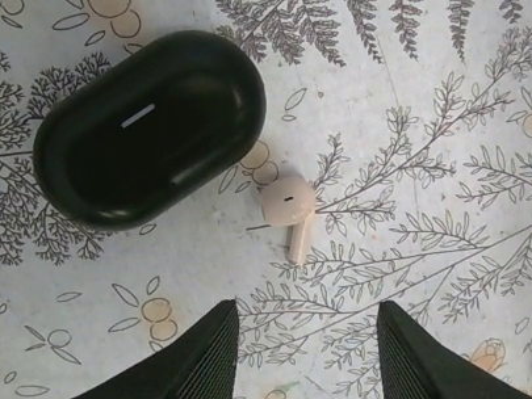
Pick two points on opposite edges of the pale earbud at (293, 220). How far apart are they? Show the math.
Real size: about 1.5 cm
Endpoints: (266, 220), (311, 220)
Size in the image = 311 - 266 = 45 px
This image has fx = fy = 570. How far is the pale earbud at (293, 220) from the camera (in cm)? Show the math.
Distance from the camera = focal length * real size / size in the image = 570 * 1.5 / 45 = 19.0 cm
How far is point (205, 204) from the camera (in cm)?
18.2
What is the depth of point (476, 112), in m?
0.200
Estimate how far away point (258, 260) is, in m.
0.194
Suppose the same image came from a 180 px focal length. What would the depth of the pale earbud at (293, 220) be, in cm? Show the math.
Distance from the camera = focal length * real size / size in the image = 180 * 1.5 / 45 = 6.0 cm
